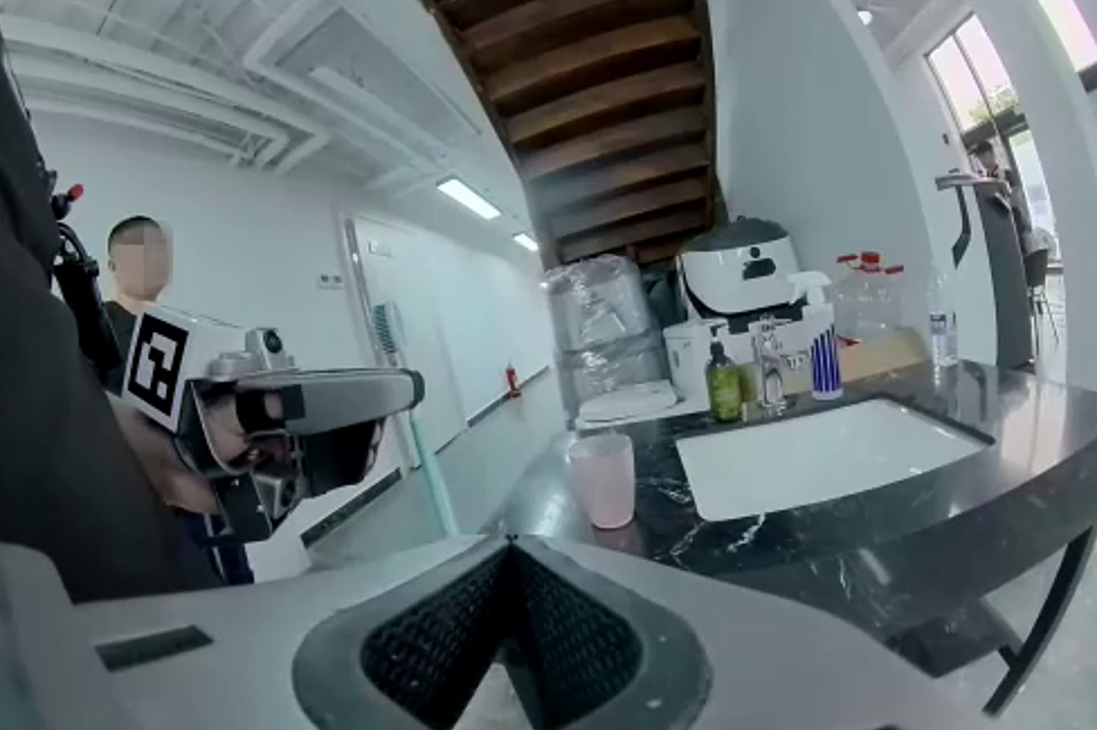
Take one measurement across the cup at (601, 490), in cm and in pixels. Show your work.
Physical size ≈ 11.3 cm
Endpoints: (601, 434), (601, 528)
Size in pixels = 528 - 434 = 94 px
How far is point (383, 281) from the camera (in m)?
2.530
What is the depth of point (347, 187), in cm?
229.6
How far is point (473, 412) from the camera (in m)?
3.477
